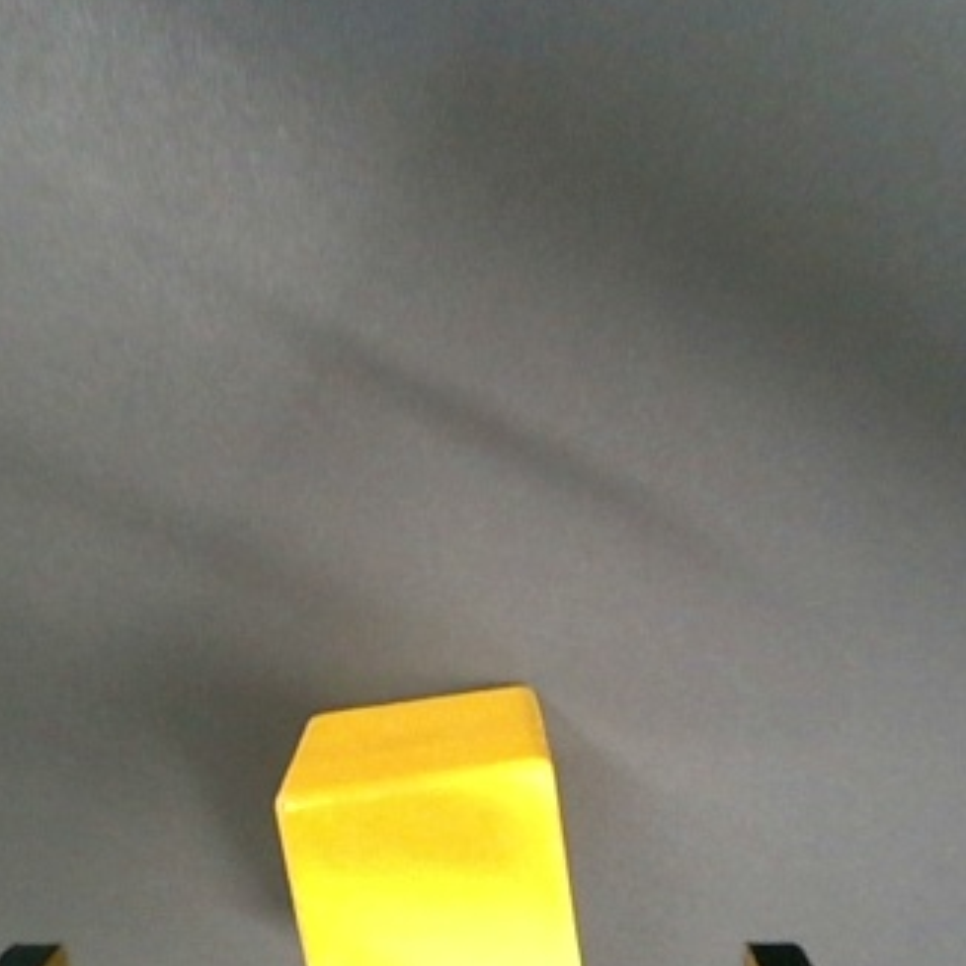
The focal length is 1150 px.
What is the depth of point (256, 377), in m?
0.239
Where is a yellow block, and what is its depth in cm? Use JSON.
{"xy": [428, 866], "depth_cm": 20.7}
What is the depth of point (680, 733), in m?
0.255
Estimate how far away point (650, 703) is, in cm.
25.4
